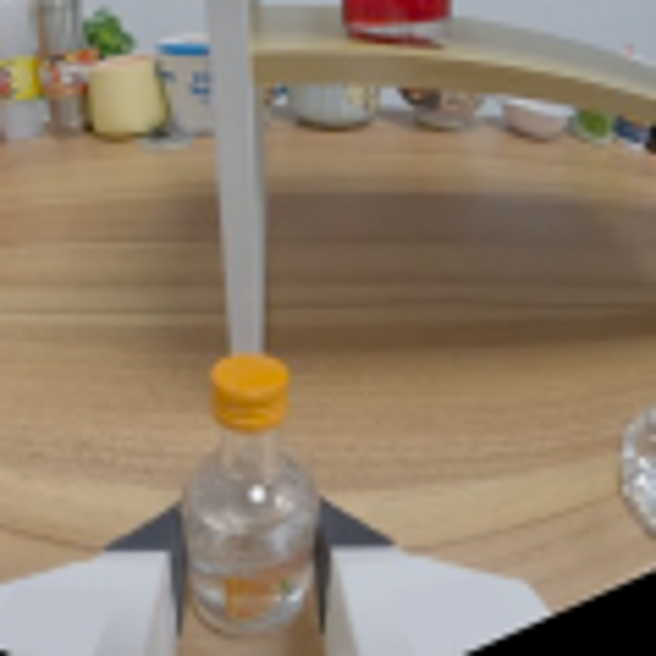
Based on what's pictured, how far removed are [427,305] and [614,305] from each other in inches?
5.90

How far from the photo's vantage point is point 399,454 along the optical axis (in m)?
0.212

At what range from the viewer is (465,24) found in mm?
237

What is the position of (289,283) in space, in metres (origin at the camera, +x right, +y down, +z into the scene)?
(-0.024, -0.027, 0.302)

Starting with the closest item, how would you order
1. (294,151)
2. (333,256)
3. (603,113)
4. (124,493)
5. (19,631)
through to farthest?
(19,631) < (603,113) < (124,493) < (333,256) < (294,151)

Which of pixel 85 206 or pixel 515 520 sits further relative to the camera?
pixel 85 206

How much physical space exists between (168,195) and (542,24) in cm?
209.9

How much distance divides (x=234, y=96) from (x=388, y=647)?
138 millimetres

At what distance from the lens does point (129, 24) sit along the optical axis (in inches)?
59.72

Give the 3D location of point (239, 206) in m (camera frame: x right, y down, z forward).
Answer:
(-0.028, -0.039, 0.150)

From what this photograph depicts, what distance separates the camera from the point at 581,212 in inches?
16.33

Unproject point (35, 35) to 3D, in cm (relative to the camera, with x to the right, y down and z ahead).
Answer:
(-34.1, -35.2, 42.3)

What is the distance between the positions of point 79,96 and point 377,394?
19.50 inches

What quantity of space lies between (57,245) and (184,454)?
0.219 m

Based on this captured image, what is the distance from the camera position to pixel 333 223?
36.2 cm

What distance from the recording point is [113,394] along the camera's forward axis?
0.223 m

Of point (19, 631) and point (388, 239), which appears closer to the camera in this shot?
point (19, 631)

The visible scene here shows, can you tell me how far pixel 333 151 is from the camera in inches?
18.77

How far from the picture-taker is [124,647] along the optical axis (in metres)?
0.060

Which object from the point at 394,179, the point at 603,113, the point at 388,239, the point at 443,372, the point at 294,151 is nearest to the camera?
the point at 603,113

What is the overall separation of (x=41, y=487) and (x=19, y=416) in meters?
0.048

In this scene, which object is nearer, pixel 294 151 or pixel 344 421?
pixel 344 421

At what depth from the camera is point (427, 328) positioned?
278 millimetres
